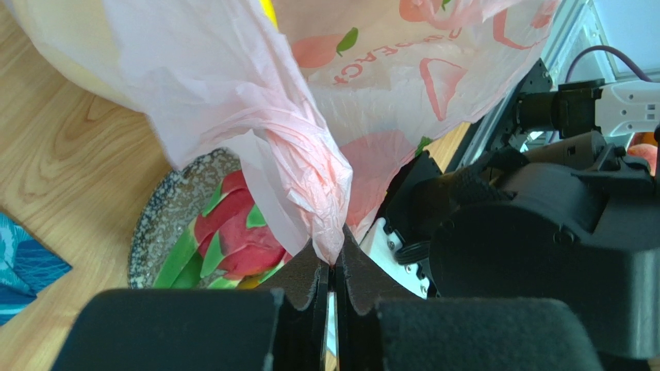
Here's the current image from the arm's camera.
1. Is the plate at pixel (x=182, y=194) positioned to the left or right of the gripper in this frame?
left
2. What is the depth gap between the gripper fingertips and the plate, along the approach direction only?
10.7 cm
